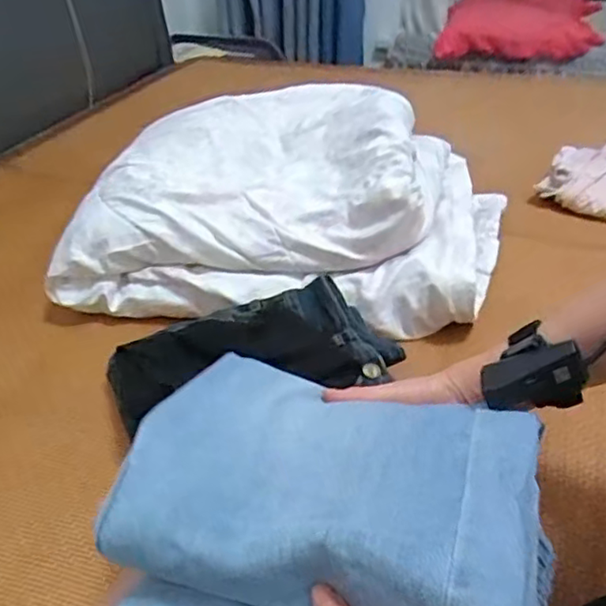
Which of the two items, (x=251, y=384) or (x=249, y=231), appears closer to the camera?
(x=251, y=384)

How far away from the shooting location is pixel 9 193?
1.10 m

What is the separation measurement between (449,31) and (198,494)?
76.47 inches

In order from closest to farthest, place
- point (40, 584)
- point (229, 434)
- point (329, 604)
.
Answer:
point (329, 604), point (229, 434), point (40, 584)

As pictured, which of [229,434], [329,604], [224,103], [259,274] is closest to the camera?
[329,604]

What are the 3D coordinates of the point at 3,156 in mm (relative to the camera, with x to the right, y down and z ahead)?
(-551, -257, 1209)

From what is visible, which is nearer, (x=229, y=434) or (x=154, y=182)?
(x=229, y=434)

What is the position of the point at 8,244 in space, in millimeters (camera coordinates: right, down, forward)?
(-442, -80, 961)

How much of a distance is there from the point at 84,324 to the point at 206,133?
0.32 meters

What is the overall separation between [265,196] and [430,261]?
0.22 m

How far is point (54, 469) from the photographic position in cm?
57.2

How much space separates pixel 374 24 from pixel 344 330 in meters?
1.69

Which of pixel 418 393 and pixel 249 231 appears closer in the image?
pixel 418 393

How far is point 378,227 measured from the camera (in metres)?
0.73

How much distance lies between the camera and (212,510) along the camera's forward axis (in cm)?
35.0

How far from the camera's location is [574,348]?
17.18 inches

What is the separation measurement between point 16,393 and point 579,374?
0.57m

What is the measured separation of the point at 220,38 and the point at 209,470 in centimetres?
203.8

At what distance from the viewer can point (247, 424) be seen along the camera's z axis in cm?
42.4

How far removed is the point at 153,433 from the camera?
1.323ft

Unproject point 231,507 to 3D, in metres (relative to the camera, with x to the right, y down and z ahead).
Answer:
(-0.043, 0.122, 0.352)

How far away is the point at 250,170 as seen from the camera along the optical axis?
862 millimetres

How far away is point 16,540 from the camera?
1.665ft
